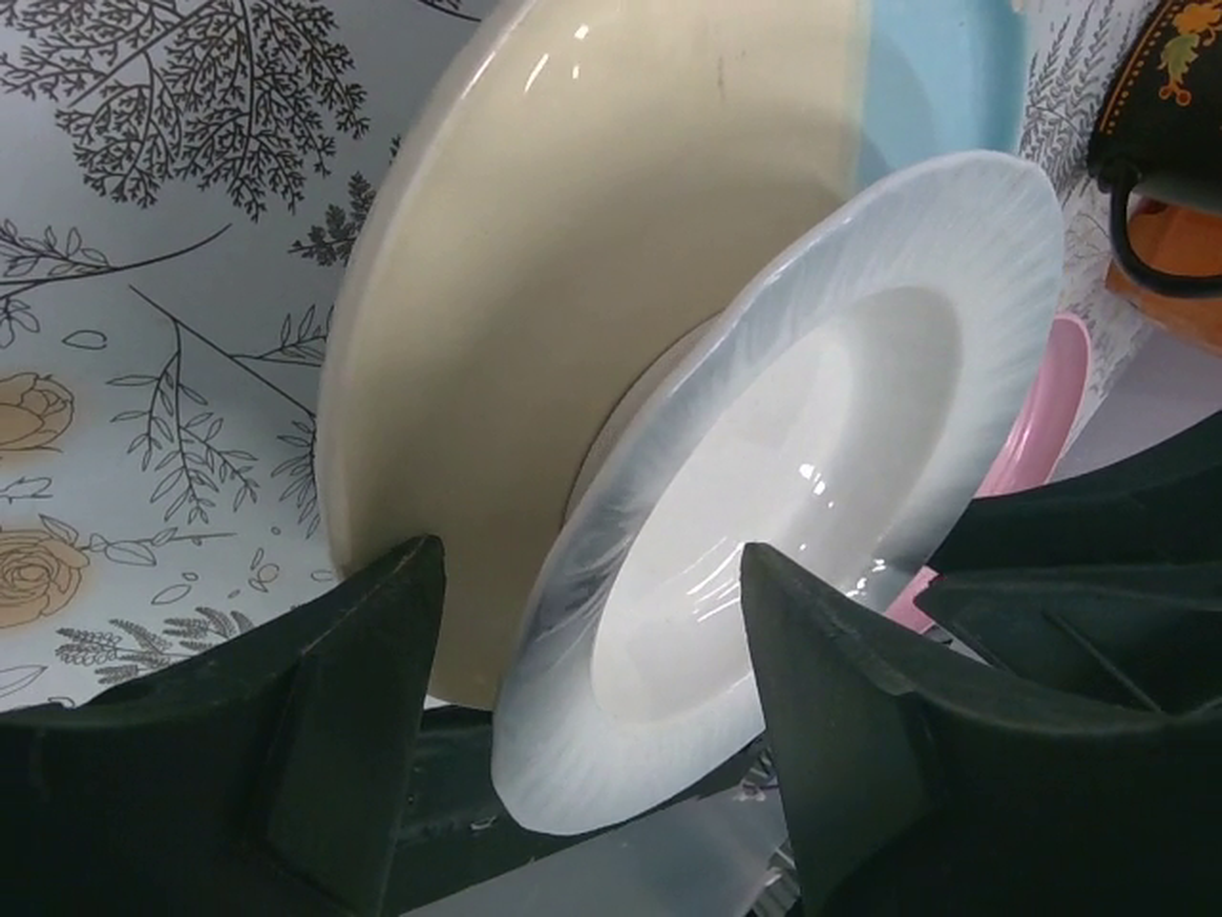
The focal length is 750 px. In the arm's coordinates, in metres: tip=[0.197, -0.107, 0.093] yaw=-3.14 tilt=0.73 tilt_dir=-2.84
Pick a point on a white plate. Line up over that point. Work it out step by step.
White plate: at (837, 415)
Going straight down, the gripper lands at: (536, 510)
Offset right in the picture: about 0.099 m
Offset up in the picture: about -0.015 m, ignoring height (the point only appears above the landing spot because of the viewpoint)
Picture right, in the arm's axes = (cos(yaw), sin(yaw)) = (cos(-3.14), sin(-3.14)) = (-1.000, -0.002)
Picture up, in the arm's axes = (-sin(yaw), cos(yaw)) = (0.002, -1.000)
Move = offset right * picture right + offset up * picture up = 0.099 * (-1.000, -0.002) + (-0.015) * (0.002, -1.000) = (-0.099, 0.015) m
New position = tip + move = (0.197, -0.107) + (-0.099, 0.015) = (0.098, -0.092) m
Length of the move = sqrt((-0.099)^2 + 0.015^2) = 0.100 m
Lined up to begin with (within 0.02 m)? 0.100 >= 0.02, so no
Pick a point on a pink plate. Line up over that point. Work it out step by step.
Pink plate: at (1037, 440)
Going straight down, the gripper lands at: (536, 510)
Offset right in the picture: about 0.353 m
Offset up in the picture: about -0.153 m, ignoring height (the point only appears above the landing spot because of the viewpoint)
Picture right, in the arm's axes = (cos(yaw), sin(yaw)) = (cos(-3.14), sin(-3.14)) = (-1.000, -0.002)
Picture up, in the arm's axes = (-sin(yaw), cos(yaw)) = (0.002, -1.000)
Move = offset right * picture right + offset up * picture up = 0.353 * (-1.000, -0.002) + (-0.153) * (0.002, -1.000) = (-0.353, 0.152) m
New position = tip + move = (0.197, -0.107) + (-0.353, 0.152) = (-0.156, 0.045) m
Length of the move = sqrt((-0.353)^2 + 0.152^2) = 0.384 m
Lined up to begin with (within 0.02 m)? 0.384 >= 0.02, so no
